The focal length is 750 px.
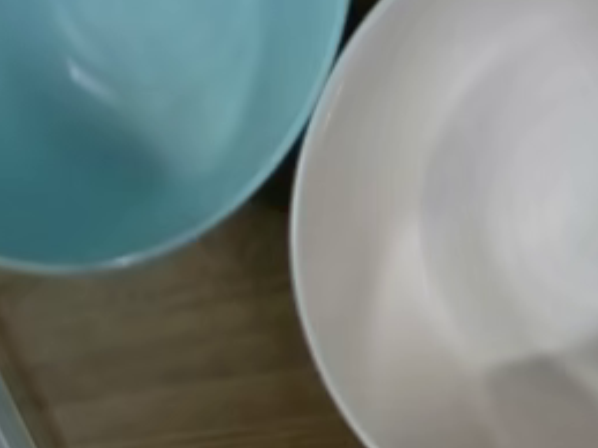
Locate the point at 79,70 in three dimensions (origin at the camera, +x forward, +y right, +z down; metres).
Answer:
(0.194, -0.052, -0.037)

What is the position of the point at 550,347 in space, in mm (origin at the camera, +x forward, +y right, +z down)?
(172, 60, 30)

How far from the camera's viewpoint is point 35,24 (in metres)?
0.20

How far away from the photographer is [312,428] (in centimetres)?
19.4

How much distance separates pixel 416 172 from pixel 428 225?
1.3 cm

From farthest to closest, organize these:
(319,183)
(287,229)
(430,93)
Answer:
(287,229) > (430,93) > (319,183)

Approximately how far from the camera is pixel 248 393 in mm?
197

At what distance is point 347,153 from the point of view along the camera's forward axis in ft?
0.48

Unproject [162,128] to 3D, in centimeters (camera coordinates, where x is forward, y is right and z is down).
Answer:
(19.0, -3.2, -2.3)

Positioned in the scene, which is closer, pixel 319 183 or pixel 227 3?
pixel 319 183

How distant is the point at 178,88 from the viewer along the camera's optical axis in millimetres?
188

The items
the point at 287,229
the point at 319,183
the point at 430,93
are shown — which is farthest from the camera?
the point at 287,229

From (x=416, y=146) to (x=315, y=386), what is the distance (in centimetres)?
6.7

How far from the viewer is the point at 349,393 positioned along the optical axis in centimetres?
14.1

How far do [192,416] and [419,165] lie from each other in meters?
0.09

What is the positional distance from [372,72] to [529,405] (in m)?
0.09

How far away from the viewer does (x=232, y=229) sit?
0.626ft

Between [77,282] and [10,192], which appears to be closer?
[10,192]

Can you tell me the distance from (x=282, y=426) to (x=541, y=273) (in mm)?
78

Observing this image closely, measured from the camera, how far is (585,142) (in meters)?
0.16

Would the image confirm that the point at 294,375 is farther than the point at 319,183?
Yes

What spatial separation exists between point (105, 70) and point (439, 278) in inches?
3.73

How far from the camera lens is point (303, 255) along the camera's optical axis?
137 mm
